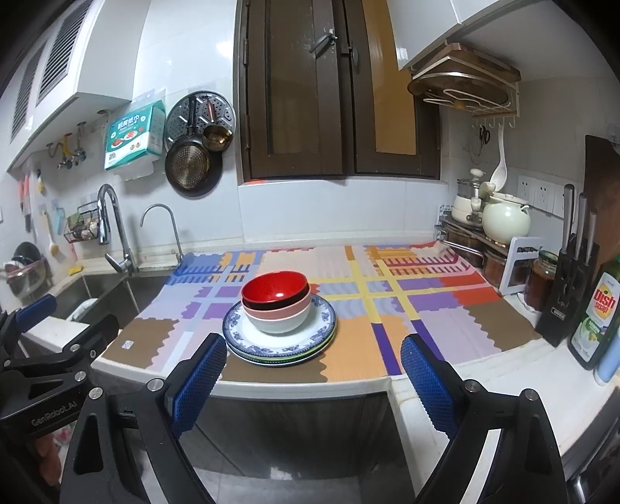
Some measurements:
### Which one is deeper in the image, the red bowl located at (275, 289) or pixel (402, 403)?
I think the red bowl located at (275, 289).

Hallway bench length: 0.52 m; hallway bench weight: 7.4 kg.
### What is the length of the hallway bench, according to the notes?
0.52 m

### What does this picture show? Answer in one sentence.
It shows a kitchen counter with a colourful patterned cloth and a stack of dishes, a sink on the left, pots and knives on the right, and black gripper arms in the foreground.

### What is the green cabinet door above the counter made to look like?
The cabinet-like doors above the counter are dark brown, not green.

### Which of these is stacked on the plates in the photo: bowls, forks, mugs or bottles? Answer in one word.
Bowls

